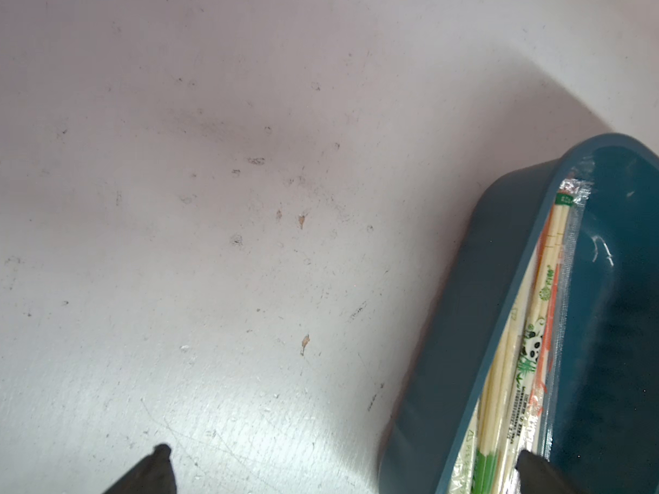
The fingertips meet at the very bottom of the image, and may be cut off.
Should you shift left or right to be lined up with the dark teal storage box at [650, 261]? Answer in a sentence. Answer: In the photo, the dark teal storage box is found to the right of the gripper.
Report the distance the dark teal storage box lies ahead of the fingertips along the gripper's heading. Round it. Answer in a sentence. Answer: Counting only the direction the gripper points, the dark teal storage box is ahead of the jaw tips by 16 centimetres.
